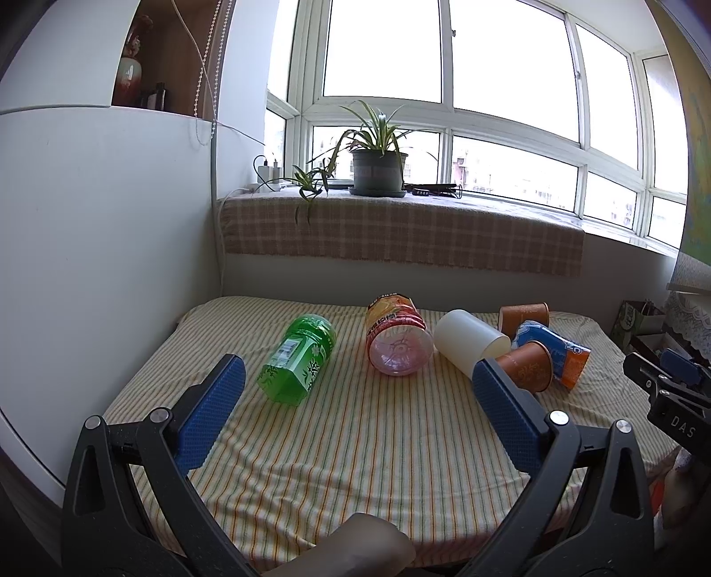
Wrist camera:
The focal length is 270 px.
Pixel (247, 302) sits 20.2 inches from the camera.
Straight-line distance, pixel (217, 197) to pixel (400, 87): 41.4 inches.
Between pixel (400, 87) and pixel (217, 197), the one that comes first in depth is pixel (217, 197).
